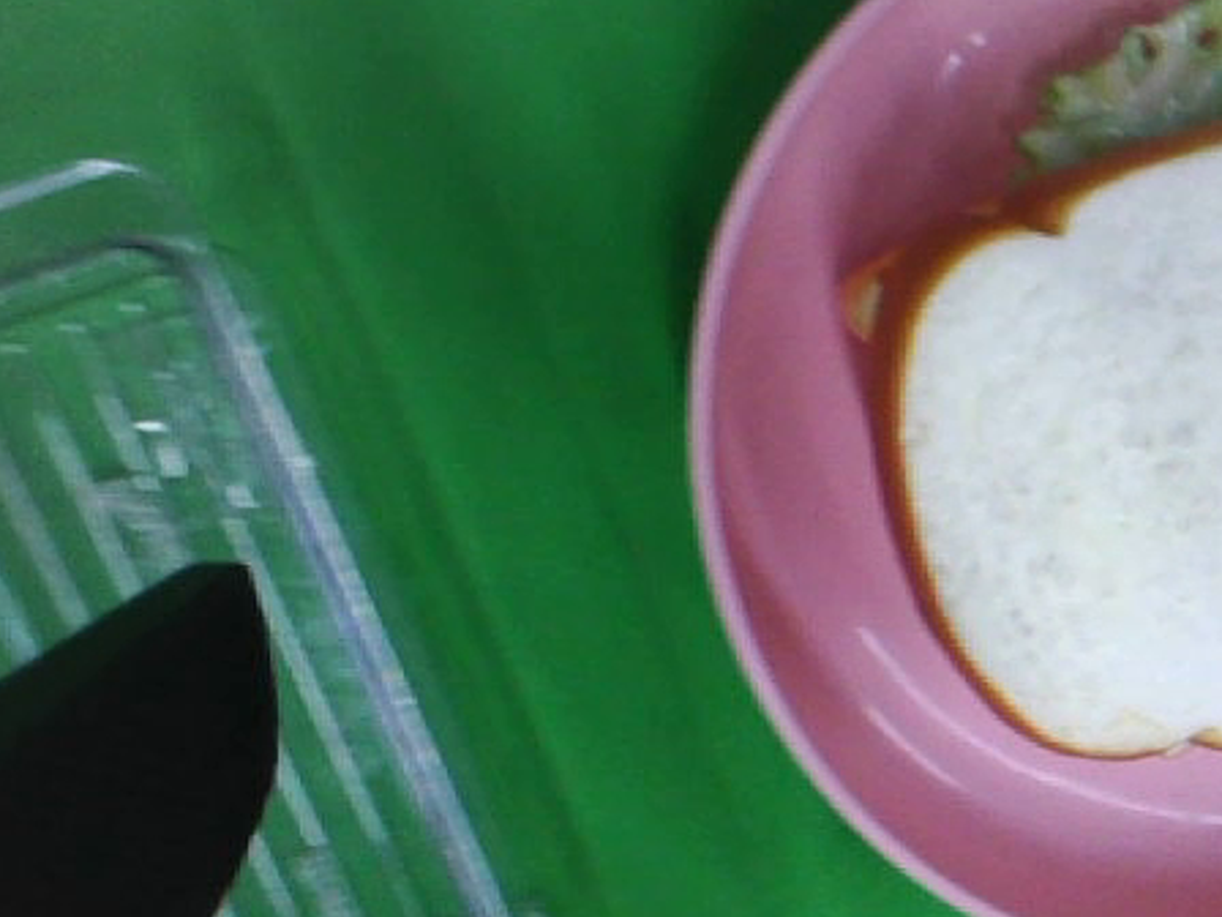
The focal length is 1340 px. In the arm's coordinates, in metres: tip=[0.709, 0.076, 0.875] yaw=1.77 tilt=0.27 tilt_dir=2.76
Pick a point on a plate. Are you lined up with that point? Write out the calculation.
Plate: at (1196, 861)
Going straight down, the gripper lands at: (701, 388)
Offset right in the image ~ 0.101 m
Offset up in the image ~ -0.100 m
Image right, in the arm's axes = (cos(yaw), sin(yaw)) = (cos(1.77), sin(1.77)) = (-0.198, 0.980)
Image up, in the arm's axes = (-sin(yaw), cos(yaw)) = (-0.980, -0.198)
Move = offset right * image right + offset up * image up = 0.101 * (-0.198, 0.980) + (-0.100) * (-0.980, -0.198) = (0.078, 0.119) m
Goal = tip + move = (0.709, 0.076) + (0.078, 0.119) = (0.787, 0.195) m
Distance to move = sqrt(0.078**2 + 0.119**2) = 0.142 m
Lined up (within 0.02 m)? 0.142 >= 0.02, so no
